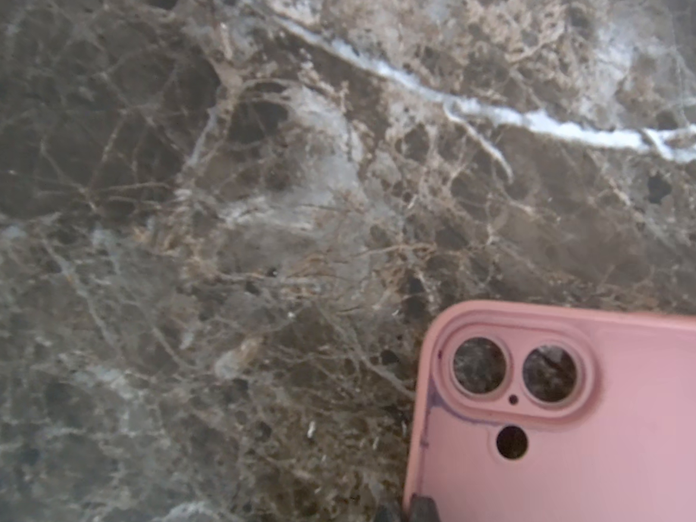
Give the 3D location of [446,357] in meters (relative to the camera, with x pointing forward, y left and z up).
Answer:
(0.098, -0.026, -0.023)

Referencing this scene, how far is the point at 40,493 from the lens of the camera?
97 millimetres

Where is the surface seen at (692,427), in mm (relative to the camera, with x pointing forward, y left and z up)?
(86, -86, -39)

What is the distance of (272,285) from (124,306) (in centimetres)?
3.4

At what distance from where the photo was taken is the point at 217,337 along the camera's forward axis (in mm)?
102

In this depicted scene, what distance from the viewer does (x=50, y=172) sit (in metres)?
0.109

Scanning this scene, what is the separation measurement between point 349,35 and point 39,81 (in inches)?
3.03

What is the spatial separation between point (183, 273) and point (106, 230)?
20 mm

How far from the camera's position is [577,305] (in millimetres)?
103

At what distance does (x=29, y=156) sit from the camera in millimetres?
110

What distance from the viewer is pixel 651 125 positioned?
0.113 meters

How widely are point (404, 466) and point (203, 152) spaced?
0.090 metres

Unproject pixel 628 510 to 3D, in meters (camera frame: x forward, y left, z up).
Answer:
(0.085, -0.069, -0.057)

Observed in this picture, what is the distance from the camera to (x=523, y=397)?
9.3 centimetres

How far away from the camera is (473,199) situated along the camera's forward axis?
0.108 m

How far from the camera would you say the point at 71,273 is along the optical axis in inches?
4.14

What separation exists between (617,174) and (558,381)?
0.061 metres

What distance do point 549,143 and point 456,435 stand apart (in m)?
0.081
